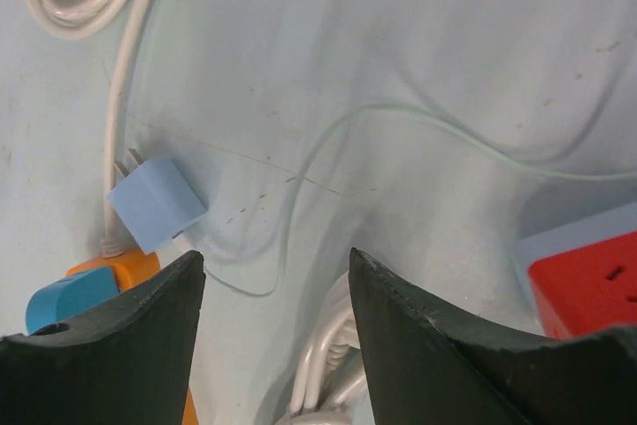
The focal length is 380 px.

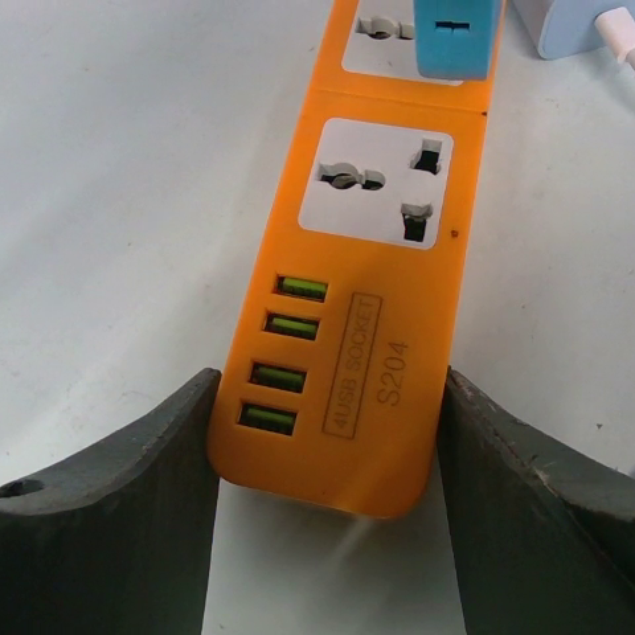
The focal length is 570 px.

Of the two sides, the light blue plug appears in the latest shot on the right.
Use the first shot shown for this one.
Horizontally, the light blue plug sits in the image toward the left.
